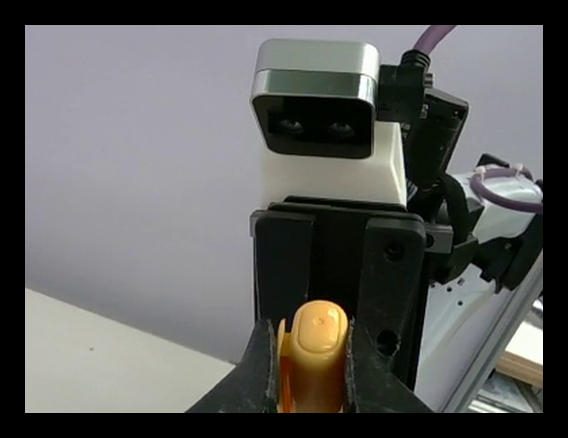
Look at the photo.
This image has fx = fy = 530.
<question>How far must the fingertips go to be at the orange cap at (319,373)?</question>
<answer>2.3 cm</answer>
